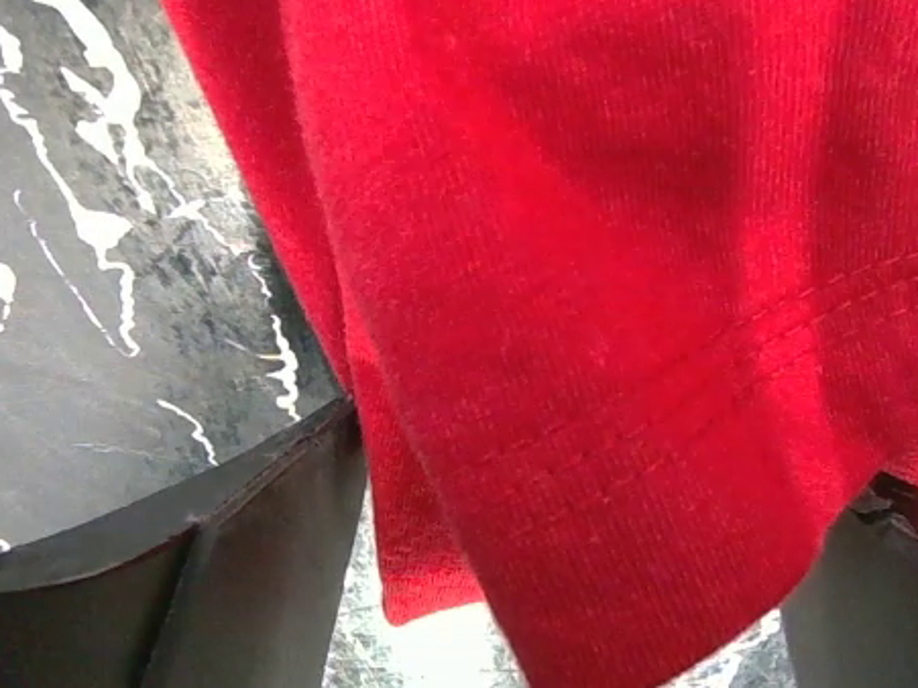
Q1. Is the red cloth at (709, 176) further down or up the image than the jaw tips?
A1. up

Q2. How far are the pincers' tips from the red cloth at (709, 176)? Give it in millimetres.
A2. 62

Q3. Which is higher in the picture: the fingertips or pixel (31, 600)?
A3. the fingertips

